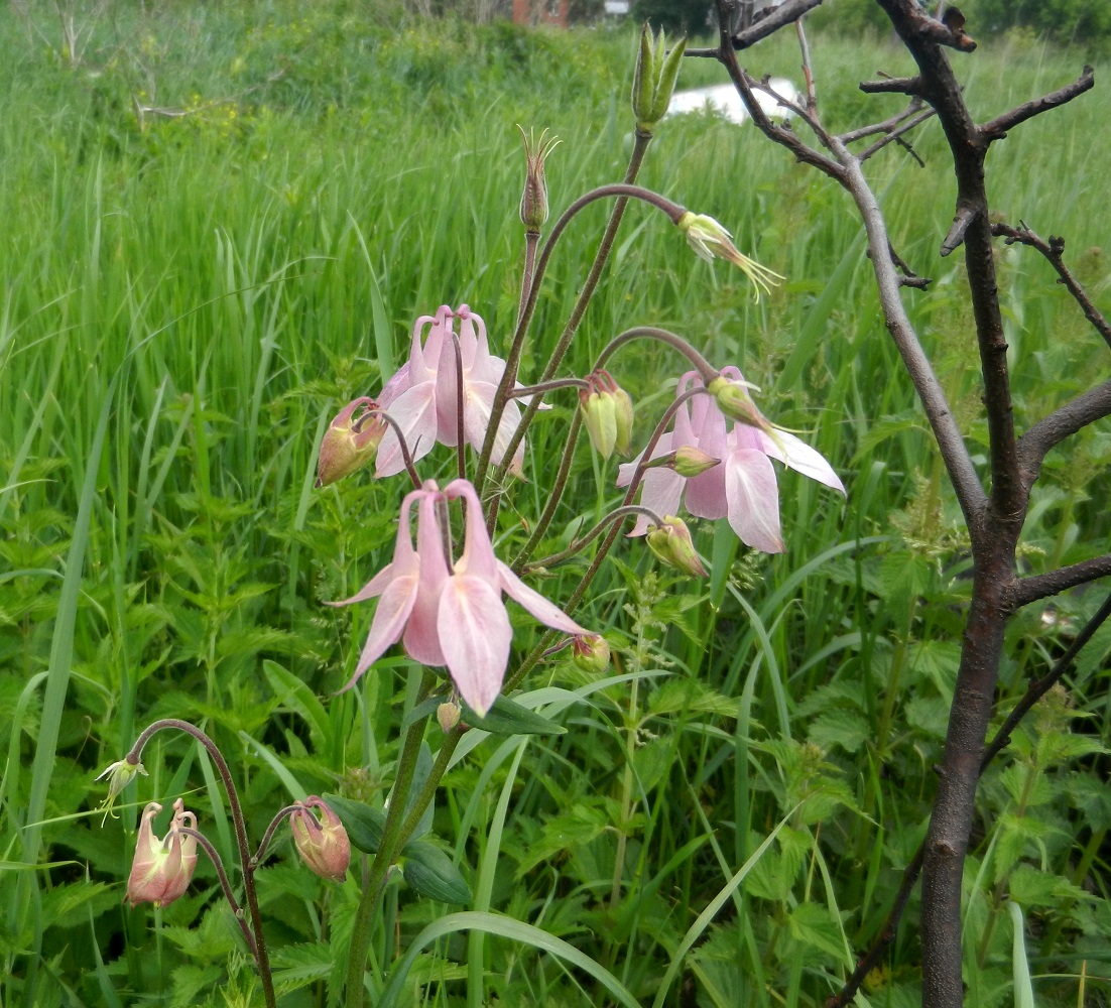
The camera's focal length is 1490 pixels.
How much distance separates the camera from the nettle leaf at (567, 833)?
A: 555 millimeters
B: 2163 millimeters
C: 1095 millimeters
D: 4270 millimeters
A
